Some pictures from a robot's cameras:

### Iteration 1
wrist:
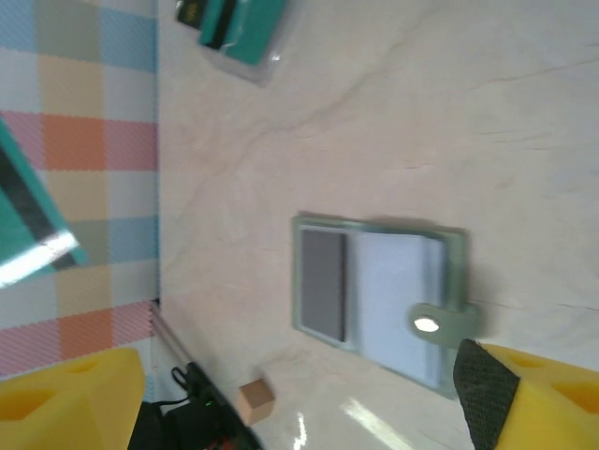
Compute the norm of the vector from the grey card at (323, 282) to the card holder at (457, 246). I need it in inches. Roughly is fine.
Approx. 5 in.
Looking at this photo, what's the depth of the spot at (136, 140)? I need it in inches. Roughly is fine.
Approx. 26 in.
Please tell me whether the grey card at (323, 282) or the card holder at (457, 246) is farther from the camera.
The grey card.
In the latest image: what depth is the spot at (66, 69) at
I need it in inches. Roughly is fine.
Approx. 23 in.
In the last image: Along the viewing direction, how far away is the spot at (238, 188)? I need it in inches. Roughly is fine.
Approx. 17 in.

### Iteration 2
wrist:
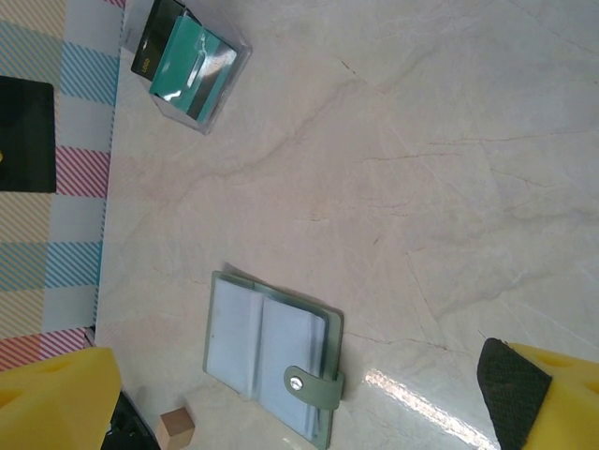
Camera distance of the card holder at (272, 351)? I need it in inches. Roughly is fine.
Approx. 12 in.
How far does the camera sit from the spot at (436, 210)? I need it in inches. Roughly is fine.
Approx. 8 in.
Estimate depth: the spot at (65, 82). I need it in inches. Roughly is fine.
Approx. 25 in.
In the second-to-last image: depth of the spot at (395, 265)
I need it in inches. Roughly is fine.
Approx. 10 in.
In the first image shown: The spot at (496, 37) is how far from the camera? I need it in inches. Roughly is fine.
Approx. 7 in.
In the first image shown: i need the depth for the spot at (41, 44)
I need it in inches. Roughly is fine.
Approx. 22 in.
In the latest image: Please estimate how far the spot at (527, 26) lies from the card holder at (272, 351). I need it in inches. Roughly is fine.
Approx. 11 in.
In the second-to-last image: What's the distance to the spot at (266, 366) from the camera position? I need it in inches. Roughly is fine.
Approx. 16 in.
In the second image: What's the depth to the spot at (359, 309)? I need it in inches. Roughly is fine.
Approx. 10 in.
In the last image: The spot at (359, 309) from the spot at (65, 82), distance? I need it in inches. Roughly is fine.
Approx. 26 in.
